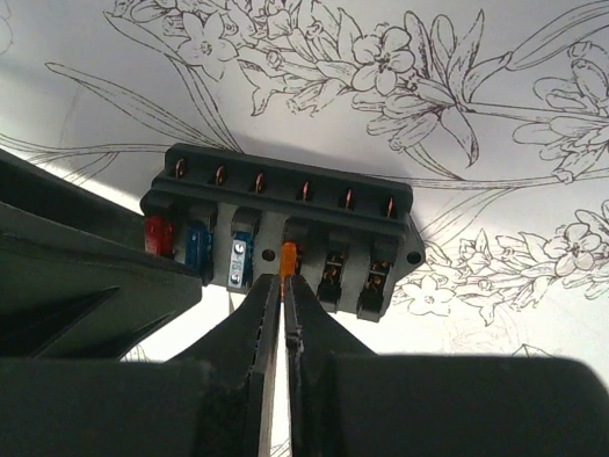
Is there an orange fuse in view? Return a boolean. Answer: True
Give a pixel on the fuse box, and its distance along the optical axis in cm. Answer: (284,210), 16cm
